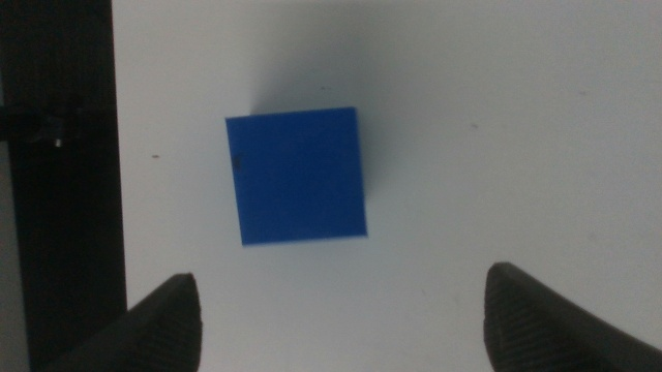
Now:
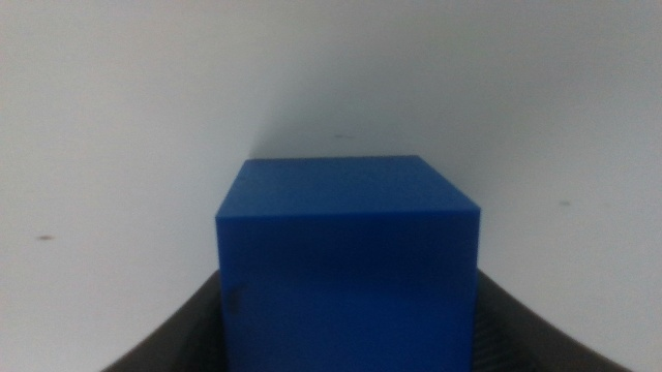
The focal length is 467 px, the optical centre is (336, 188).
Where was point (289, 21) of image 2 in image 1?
[307, 25]
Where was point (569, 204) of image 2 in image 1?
[502, 137]
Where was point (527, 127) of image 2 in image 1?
[466, 85]
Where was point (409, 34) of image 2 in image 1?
[382, 29]
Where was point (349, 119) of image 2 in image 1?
[346, 85]
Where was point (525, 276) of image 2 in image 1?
[476, 190]
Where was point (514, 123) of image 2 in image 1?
[457, 83]
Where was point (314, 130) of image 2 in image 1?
[325, 93]
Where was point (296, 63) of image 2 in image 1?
[312, 51]
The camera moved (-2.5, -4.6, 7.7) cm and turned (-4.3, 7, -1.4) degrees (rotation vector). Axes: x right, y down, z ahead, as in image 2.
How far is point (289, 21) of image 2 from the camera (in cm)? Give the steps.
Same point in image 1: (307, 25)
Lens distortion: small
With the camera's turn undone = (307, 25) rotated by (4.3, -7, 1.4) degrees = (252, -20)
Parallax in y = -20 - 21 = -41 px
Pixels from centre = -20 - 188 = -208 px
Depth = (focal length × move down - pixels from centre × move ahead) / parallax = (467 × (-4.6) - (-208) × 7.7) / (-41) = (-2148.2 - (-1601.6)) / (-41) = -546.6 / (-41) = 13.3 cm
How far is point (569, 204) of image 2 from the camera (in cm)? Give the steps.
Same point in image 1: (502, 137)
Lens distortion: small
With the camera's turn undone = (502, 137) rotated by (4.3, -7, 1.4) degrees = (443, 107)
Parallax in x = 443 - 569 = -126 px
Pixels from centre = 443 - 336 = 107 px
Depth = (focal length × move right - pixels from centre × move ahead) / parallax = (467 × (-2.5) - 107 × 7.7) / (-126) = (-1167.5 - 823.9) / (-126) = -1991.4 / (-126) = 15.8 cm
